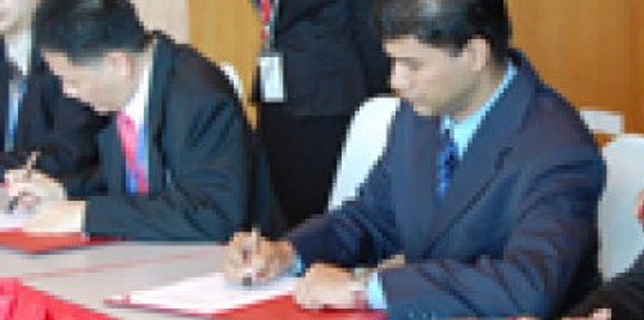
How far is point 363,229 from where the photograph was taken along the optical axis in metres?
2.94

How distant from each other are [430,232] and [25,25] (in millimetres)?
1494

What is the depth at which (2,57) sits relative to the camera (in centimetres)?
401

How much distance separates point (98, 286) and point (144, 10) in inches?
158

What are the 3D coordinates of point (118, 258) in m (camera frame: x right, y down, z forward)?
(-0.37, 0.18, 2.93)

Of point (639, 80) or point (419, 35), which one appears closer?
point (419, 35)

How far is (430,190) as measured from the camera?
2.73 meters

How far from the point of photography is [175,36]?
6680 millimetres

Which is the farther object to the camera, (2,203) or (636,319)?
(2,203)

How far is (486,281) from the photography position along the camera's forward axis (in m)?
2.41

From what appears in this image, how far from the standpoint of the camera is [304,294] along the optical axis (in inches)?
96.3

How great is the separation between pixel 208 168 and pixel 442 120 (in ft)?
1.95

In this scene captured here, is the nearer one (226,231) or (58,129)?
(226,231)

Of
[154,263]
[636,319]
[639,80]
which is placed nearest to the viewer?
[636,319]

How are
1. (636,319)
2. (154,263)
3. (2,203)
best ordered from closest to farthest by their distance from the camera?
(636,319)
(154,263)
(2,203)

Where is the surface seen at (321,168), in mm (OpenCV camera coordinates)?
(-2, 22, 3999)

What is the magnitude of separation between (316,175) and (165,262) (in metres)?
1.14

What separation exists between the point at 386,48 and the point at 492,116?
211 millimetres

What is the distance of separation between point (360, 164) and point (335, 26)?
0.61 m

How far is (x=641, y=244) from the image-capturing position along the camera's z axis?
2904mm

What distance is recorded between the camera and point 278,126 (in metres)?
4.04

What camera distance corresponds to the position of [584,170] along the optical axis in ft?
8.45

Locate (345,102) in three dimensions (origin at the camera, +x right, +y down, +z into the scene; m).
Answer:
(0.06, -0.14, 3.92)
